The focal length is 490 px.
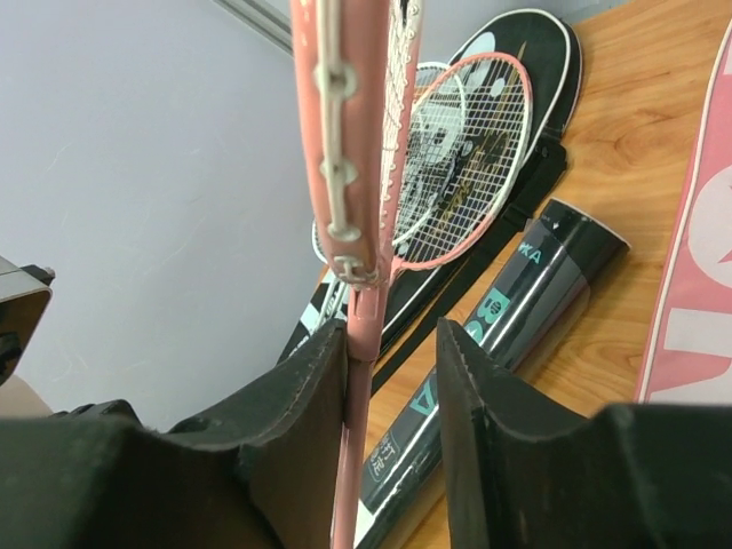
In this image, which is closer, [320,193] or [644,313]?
[320,193]

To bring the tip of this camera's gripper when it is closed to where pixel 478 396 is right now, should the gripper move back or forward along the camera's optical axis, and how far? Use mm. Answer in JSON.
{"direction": "back", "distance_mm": 64}

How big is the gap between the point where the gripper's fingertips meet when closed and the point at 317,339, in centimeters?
3.0

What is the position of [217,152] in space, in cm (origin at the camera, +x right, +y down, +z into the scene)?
(-20.2, -16.7, 68.2)

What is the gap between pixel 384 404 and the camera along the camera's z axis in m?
0.50

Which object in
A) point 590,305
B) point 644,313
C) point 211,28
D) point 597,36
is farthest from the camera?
point 211,28

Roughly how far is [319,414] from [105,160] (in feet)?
2.05

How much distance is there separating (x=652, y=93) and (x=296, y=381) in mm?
402

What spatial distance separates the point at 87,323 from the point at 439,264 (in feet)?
1.43

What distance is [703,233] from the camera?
0.981ft

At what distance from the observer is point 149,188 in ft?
2.10

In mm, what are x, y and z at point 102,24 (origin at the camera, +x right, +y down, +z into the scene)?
(-317, -301, 602)

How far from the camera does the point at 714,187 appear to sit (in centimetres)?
30.2

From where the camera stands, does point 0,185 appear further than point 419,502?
Yes

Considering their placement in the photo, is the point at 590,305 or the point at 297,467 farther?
the point at 590,305

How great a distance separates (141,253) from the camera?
2.092ft

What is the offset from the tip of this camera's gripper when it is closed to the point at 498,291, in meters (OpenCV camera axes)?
(0.092, -0.005, 0.195)

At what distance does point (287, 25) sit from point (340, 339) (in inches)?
27.39

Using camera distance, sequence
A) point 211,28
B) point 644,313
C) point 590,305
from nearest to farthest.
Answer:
point 644,313 < point 590,305 < point 211,28

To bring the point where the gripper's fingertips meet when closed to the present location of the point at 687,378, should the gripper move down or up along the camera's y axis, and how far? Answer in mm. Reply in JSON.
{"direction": "down", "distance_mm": 43}

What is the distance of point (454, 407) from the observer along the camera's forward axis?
9.5 centimetres

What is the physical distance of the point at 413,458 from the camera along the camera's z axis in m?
0.36

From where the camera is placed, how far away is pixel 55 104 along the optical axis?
1.908ft

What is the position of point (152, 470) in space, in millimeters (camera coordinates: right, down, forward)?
(-16, 14, 37)

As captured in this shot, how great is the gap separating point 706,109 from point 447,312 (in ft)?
0.87

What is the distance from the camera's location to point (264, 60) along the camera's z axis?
0.71 meters

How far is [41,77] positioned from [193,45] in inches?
7.21
